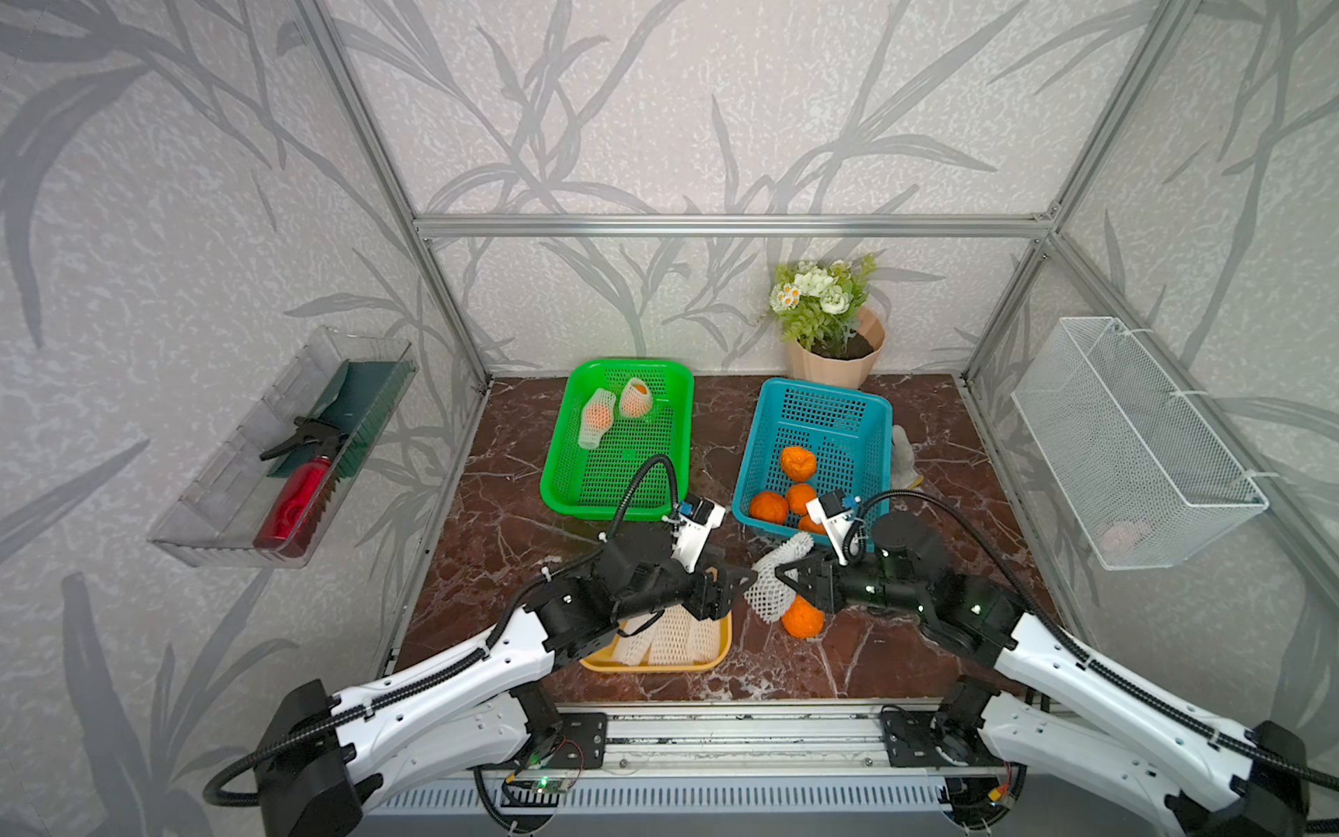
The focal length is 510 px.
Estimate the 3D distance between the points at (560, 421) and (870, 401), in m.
0.623
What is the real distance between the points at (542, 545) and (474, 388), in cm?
50.0
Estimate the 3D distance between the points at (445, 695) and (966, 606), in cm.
51.7
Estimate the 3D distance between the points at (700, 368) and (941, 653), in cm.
76.9
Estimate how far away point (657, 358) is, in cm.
123.6
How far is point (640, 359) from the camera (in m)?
1.227
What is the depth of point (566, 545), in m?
0.958
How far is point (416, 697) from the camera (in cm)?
44.7
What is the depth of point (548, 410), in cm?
116.7
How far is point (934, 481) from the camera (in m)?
1.042
